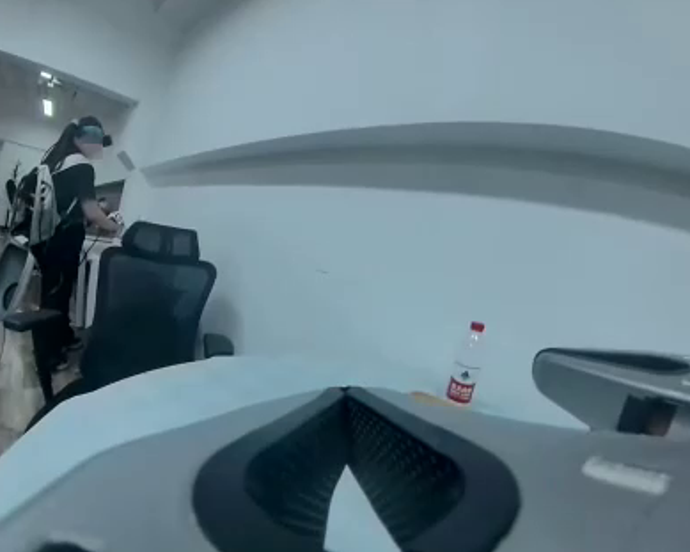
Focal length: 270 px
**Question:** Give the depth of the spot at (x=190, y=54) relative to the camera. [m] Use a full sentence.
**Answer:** The photo places the spot at (x=190, y=54) at a depth of 1.725 metres.

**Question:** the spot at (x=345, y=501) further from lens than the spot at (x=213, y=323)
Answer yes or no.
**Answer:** No.

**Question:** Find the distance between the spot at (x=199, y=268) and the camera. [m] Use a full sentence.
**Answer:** The estimated depth of the spot at (x=199, y=268) from the camera is 1.120 metres.

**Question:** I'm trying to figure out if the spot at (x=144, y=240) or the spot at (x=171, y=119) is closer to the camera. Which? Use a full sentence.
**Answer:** Of the spot at (x=144, y=240) and the spot at (x=171, y=119), the shallower in depth is the spot at (x=144, y=240).

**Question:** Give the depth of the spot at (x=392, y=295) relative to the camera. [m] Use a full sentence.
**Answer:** From the lens, the spot at (x=392, y=295) is about 0.893 metres away.

